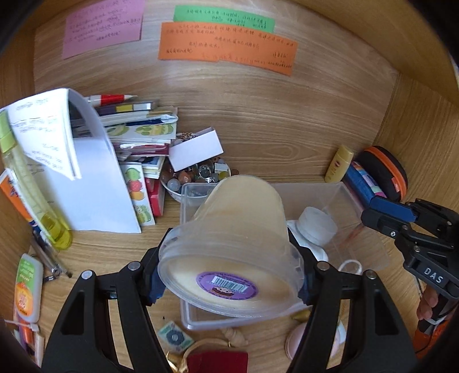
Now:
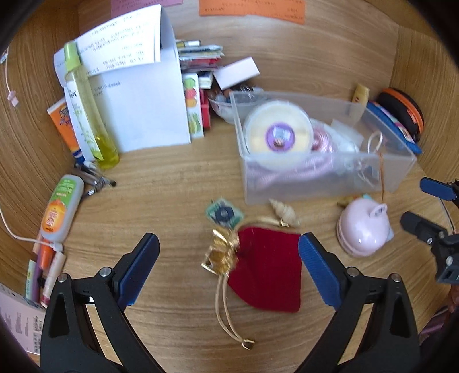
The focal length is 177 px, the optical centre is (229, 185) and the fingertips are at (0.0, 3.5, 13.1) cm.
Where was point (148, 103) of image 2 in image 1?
[89, 193]
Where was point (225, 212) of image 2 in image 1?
[175, 336]
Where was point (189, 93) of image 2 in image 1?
[133, 185]
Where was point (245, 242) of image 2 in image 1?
[193, 367]
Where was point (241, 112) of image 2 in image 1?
[196, 204]
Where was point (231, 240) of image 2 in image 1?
[180, 368]
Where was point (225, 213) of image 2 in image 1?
[175, 337]
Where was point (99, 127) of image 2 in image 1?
[45, 212]
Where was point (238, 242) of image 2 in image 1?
[187, 368]
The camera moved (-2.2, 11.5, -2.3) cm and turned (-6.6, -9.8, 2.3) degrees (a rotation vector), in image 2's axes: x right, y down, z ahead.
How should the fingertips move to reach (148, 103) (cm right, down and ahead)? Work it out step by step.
In image 1: (89, 193)
Lens distortion: too large to triangulate
Estimated depth ~ 21.8 cm
Right of the camera ~ -11.8 cm
Down from the camera ~ -11.9 cm
From the fingertips = (right, down, depth) - fingertips = (-11.8, -11.9, 21.8) - (0.0, 3.5, 13.1) = (-11.8, -15.4, 8.7) cm
Between the fingers? no
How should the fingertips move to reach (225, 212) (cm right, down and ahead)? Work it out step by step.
In image 1: (175, 336)
Lens distortion: too large to triangulate
Estimated depth ~ 17.3 cm
Right of the camera = (x - centre x) * depth / focal length = (225 - 229) * 17.3 / 177 = -0.4 cm
Down from the camera = (y - centre y) * depth / focal length = (212 - 185) * 17.3 / 177 = 2.6 cm
From the fingertips = (right, down, depth) - fingertips = (-0.4, 2.6, 17.3) - (0.0, 3.5, 13.1) = (-0.4, -0.9, 4.2) cm
Between the fingers? no
